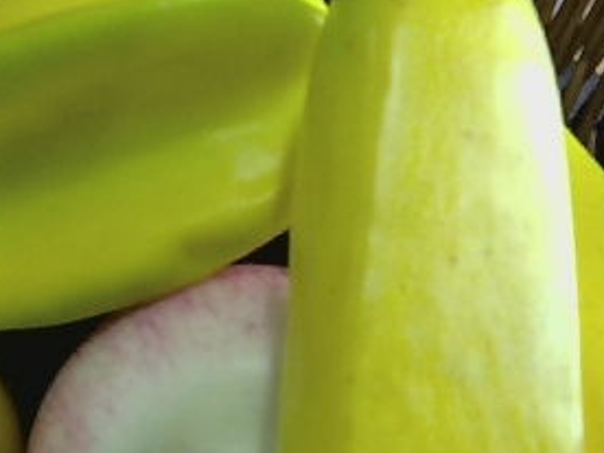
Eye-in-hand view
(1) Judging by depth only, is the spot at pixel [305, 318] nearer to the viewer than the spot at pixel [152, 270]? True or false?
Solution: True
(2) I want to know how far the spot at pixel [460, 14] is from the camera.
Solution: ~13.5 centimetres
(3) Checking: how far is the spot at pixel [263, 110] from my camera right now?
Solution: ~16.9 centimetres
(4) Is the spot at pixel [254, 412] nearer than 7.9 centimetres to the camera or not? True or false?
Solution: False
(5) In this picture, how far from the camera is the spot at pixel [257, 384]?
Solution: ~15.4 centimetres
